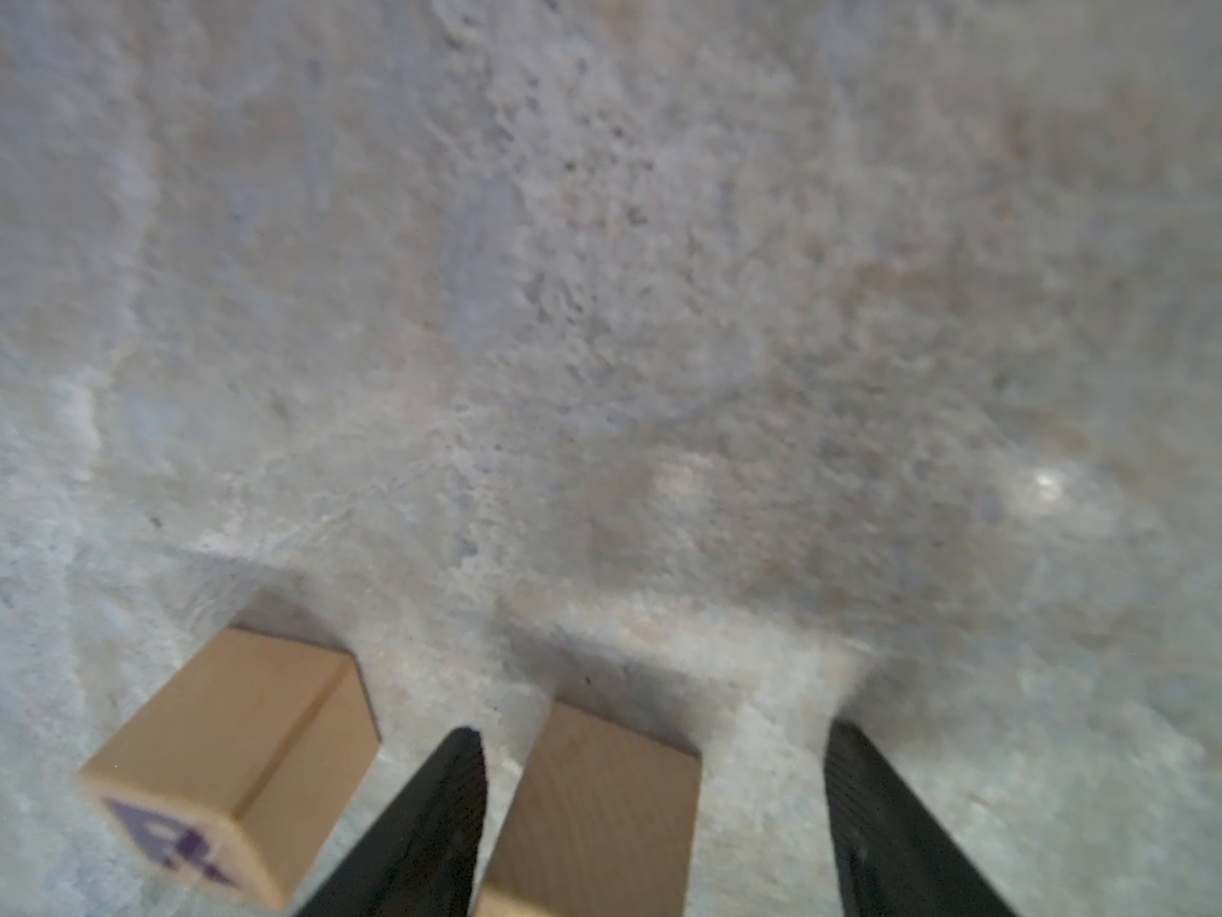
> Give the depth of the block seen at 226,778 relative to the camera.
~3.6 in.
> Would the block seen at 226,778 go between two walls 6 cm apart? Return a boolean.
True
